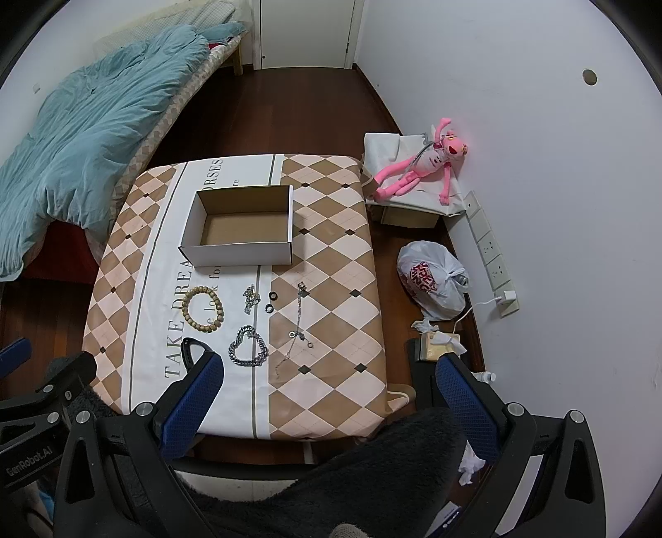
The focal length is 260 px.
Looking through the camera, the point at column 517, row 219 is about 57.3 cm away.
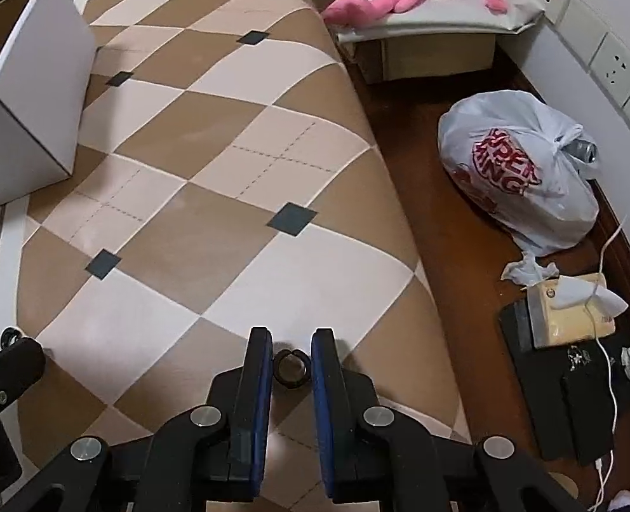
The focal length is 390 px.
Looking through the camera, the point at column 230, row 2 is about 21.4 cm away.
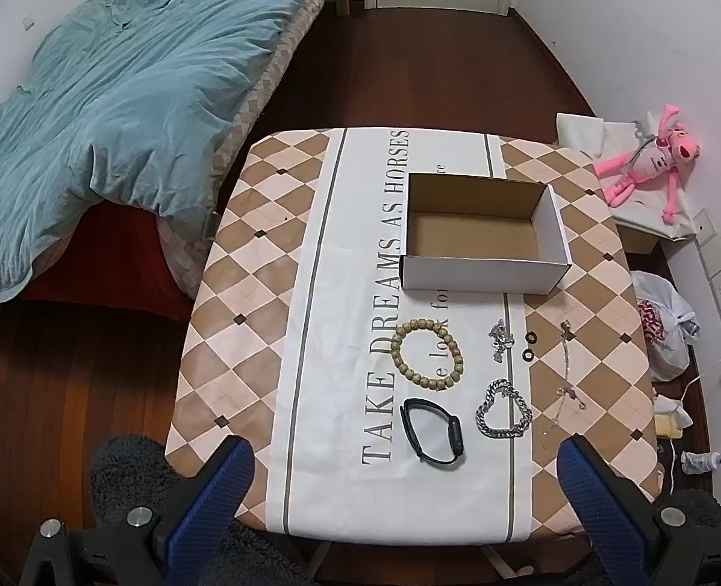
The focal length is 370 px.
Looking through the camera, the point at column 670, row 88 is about 66.5 cm away.
